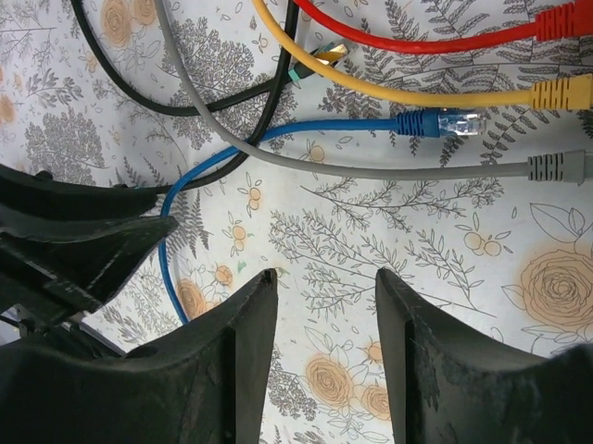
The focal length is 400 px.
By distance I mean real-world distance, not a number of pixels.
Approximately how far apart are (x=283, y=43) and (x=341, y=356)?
0.203 m

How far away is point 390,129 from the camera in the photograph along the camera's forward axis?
216 millimetres

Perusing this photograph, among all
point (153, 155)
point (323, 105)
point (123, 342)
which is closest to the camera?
point (323, 105)

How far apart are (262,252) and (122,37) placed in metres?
0.209

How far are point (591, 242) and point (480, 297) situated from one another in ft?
0.197

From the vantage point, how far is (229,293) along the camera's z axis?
33.1 centimetres

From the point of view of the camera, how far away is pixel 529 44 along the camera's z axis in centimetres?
17.0

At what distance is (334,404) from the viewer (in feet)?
0.957

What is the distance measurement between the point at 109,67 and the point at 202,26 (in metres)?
0.112

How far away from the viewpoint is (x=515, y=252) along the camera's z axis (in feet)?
0.633

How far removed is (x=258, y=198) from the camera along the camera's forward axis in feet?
0.941

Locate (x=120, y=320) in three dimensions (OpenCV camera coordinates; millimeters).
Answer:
(-190, 107, 448)

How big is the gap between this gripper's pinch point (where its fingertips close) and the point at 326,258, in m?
0.116

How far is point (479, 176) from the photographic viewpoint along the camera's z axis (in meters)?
0.191

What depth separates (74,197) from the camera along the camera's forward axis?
0.288m

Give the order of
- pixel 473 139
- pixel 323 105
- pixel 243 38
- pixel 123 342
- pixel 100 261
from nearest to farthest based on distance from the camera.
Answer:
pixel 473 139 → pixel 323 105 → pixel 243 38 → pixel 100 261 → pixel 123 342

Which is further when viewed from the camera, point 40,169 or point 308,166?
point 40,169

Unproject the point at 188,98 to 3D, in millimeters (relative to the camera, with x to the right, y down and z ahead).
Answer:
(-79, -92, 305)

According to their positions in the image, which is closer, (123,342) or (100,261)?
(100,261)

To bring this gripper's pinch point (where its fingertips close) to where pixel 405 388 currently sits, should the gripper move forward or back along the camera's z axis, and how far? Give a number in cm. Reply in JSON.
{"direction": "back", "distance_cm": 6.0}

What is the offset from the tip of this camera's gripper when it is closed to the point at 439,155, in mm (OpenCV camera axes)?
(64, -55, 56)

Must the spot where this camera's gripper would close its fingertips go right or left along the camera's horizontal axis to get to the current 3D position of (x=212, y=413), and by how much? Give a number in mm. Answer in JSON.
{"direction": "left", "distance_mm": 25}

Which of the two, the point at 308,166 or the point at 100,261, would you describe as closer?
the point at 308,166

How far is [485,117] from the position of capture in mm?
187

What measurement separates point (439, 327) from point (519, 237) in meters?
0.132

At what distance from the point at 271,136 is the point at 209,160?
0.204ft

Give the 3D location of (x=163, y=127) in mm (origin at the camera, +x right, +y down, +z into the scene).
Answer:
(-105, -76, 329)
